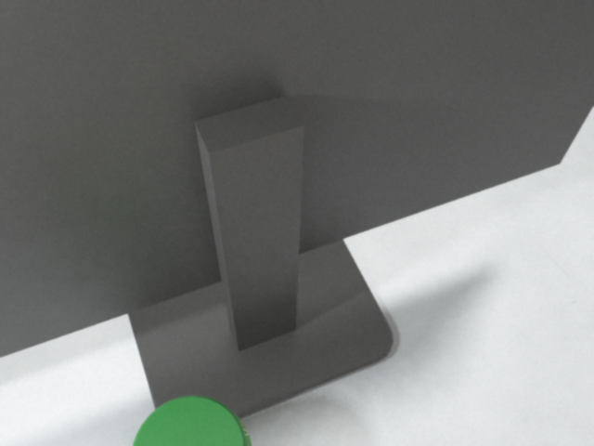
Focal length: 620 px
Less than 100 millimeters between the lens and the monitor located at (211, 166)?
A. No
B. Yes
A. No

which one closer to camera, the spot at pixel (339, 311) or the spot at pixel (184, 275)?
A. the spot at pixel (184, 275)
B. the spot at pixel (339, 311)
A. the spot at pixel (184, 275)

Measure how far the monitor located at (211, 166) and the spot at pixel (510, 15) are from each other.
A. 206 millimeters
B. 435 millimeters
A. 206 millimeters

